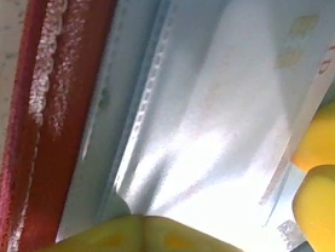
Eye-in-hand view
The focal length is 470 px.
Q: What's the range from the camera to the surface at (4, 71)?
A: 6.3 centimeters.
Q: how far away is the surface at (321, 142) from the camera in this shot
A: 13.3 centimeters.
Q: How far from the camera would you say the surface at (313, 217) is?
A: 11.2 centimeters.
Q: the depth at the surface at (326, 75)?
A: 11.7 centimeters.
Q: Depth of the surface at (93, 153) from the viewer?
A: 7.5 centimeters.
